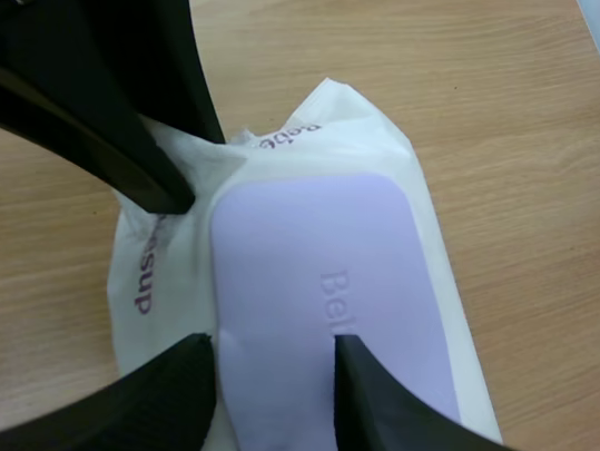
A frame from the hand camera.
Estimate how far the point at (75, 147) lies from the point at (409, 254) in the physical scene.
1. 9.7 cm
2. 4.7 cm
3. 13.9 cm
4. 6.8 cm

1.

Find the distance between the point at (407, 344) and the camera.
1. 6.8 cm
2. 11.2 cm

2.

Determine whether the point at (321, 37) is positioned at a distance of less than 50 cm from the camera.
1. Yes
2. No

1.

